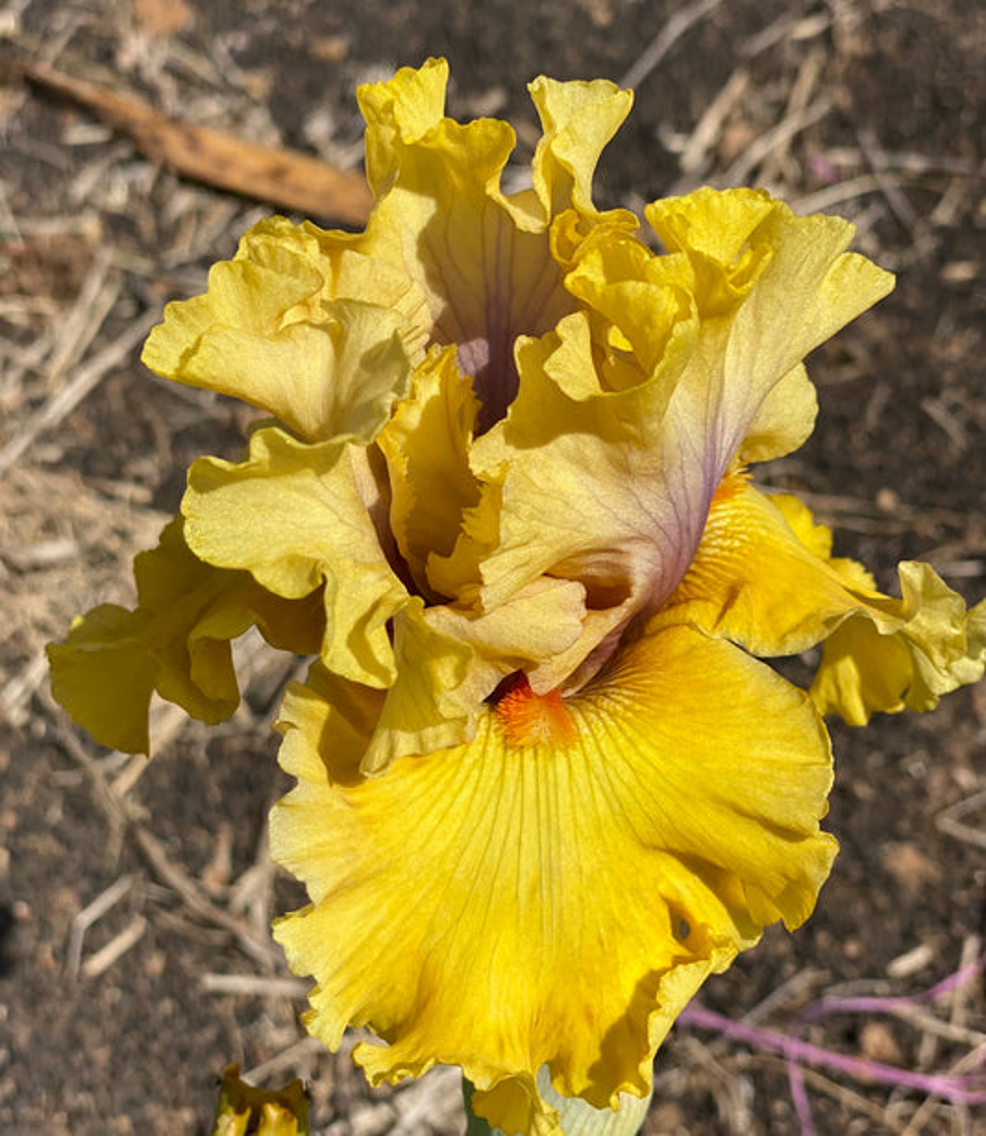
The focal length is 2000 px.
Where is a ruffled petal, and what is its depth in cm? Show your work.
Location: (456, 228)
Edge pixels: (396, 76), (515, 391)
Apparent span = √((515 − 396)² + (391 − 76)²) = 337 px
Physical span ≈ 5.8 cm
Depth = focal length × physical span / apparent span = 2000 × 5.8 / 337 = 34.4 cm
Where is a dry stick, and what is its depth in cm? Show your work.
Location: (221, 154)
Edge pixels: (17, 65), (369, 213)
Apparent span = √((369 − 17)² + (213 − 65)²) = 382 px
Physical span ≈ 13.0 cm
Depth = focal length × physical span / apparent span = 2000 × 13.0 / 382 = 68.1 cm
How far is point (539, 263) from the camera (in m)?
0.347
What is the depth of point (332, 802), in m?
0.328
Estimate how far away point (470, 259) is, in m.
0.348
